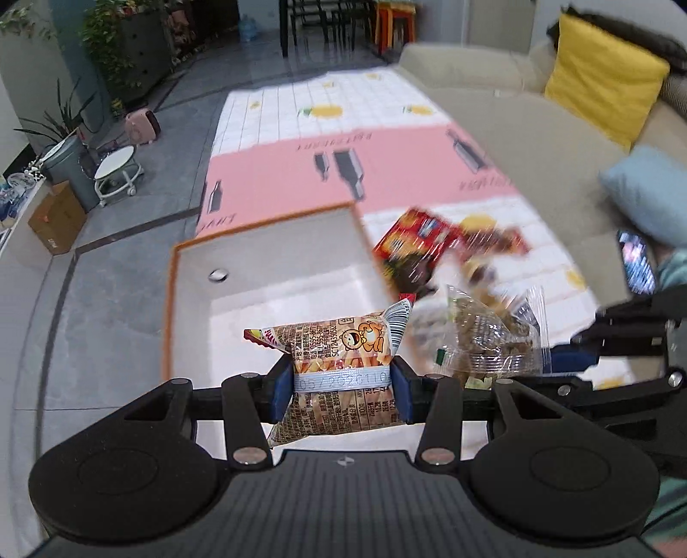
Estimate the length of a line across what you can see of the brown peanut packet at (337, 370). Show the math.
True size ≈ 5.2 cm
Edge pixels: (328, 320), (350, 432)
Apparent size = sqrt((350 - 328)^2 + (432 - 320)^2) = 114 px
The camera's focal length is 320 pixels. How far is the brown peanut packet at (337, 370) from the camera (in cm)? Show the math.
Distance from the camera = focal length * true size / apparent size = 320 * 5.2 / 114 = 14.6 cm
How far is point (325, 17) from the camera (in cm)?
272.4
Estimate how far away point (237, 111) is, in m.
0.810
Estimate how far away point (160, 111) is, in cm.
202.4
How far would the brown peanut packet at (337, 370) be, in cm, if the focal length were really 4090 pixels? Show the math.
Distance from the camera = focal length * true size / apparent size = 4090 * 5.2 / 114 = 186.6 cm
